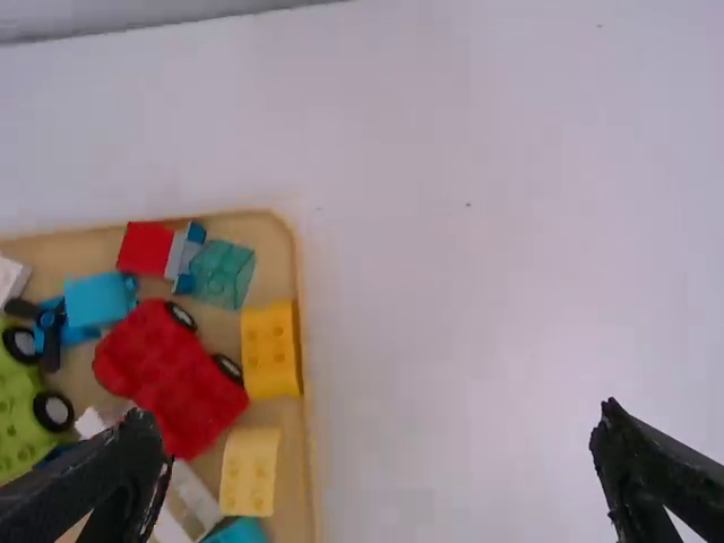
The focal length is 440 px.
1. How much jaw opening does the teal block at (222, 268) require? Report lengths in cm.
Around 4.0cm, I'd say.
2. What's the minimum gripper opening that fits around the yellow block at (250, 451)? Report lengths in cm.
The yellow block at (250, 451): about 3.2cm.
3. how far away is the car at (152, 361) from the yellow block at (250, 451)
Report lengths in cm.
That's roughly 8.2cm.
